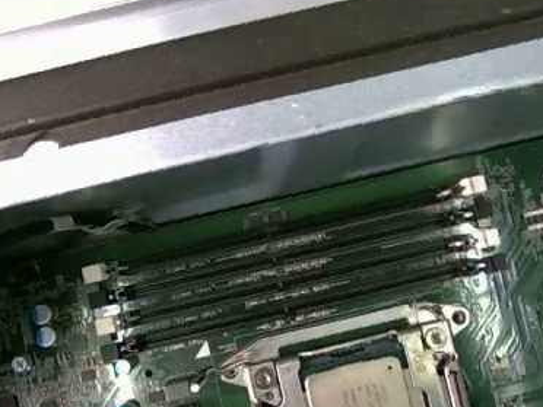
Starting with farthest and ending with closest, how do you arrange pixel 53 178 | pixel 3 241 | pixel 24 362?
pixel 24 362 > pixel 3 241 > pixel 53 178

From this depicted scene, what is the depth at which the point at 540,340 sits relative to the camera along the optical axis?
0.234 meters

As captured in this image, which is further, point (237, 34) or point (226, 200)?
point (226, 200)

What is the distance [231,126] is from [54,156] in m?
0.027

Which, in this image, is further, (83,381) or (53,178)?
(83,381)

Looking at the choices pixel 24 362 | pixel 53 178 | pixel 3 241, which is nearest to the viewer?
pixel 53 178

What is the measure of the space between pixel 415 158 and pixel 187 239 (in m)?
0.094

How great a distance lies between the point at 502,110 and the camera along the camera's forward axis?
0.558 feet

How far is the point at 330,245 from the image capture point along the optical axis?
23.2 centimetres

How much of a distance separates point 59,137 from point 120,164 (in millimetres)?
10

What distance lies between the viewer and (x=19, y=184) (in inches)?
3.37

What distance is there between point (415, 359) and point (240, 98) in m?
0.167

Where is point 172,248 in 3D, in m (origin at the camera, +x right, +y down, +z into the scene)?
(-0.040, 0.018, 0.232)

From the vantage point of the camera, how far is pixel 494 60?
9.0 centimetres

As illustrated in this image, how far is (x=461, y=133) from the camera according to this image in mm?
192

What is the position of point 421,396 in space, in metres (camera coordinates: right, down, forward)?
(0.058, 0.075, 0.223)

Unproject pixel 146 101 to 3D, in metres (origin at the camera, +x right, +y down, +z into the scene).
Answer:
(-0.019, -0.015, 0.087)

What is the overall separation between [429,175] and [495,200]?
0.097 ft

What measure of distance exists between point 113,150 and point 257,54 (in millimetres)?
26

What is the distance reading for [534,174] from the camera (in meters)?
0.242

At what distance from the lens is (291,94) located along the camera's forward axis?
8.8cm

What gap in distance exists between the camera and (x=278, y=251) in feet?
0.760

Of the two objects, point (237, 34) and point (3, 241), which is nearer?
point (237, 34)
